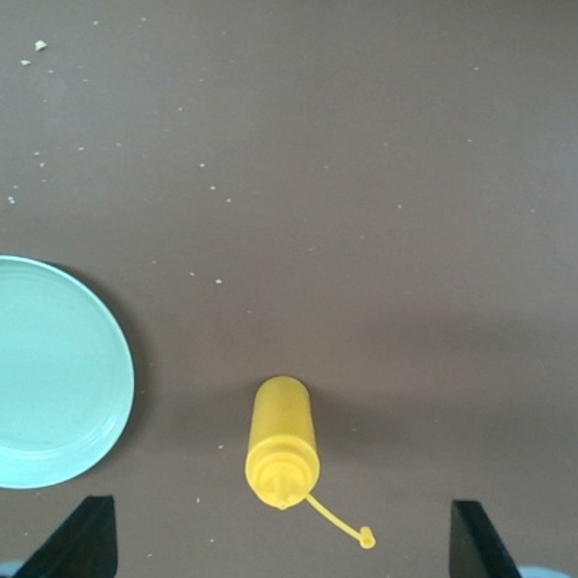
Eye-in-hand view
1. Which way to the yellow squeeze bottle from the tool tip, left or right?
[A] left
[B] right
[A] left
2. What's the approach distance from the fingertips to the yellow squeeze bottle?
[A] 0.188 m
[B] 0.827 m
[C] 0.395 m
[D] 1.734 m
[A] 0.188 m
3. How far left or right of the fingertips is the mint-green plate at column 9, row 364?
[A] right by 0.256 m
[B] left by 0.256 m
[B] left by 0.256 m
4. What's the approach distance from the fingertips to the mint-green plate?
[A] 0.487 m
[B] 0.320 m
[B] 0.320 m
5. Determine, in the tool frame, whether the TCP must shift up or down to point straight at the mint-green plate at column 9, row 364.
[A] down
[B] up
[A] down
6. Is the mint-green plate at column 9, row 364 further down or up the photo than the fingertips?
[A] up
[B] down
[A] up
